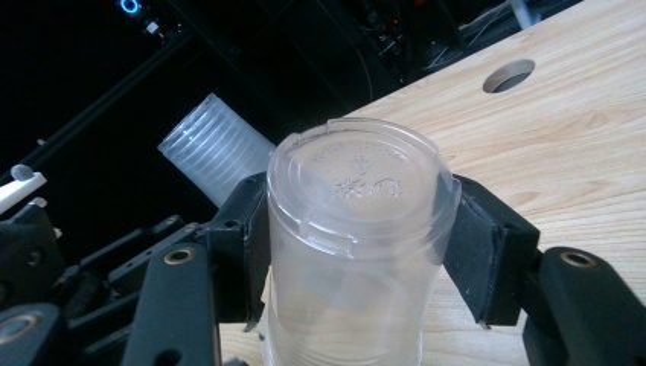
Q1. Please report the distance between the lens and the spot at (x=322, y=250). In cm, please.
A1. around 7.2cm

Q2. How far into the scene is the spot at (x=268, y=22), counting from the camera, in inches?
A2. around 51.4in

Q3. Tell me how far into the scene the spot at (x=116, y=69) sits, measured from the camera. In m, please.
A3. around 1.208m

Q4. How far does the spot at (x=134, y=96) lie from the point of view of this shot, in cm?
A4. around 121.8cm

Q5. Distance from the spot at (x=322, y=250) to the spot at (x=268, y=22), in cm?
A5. around 141.2cm

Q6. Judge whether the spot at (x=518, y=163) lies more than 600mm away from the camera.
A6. nope

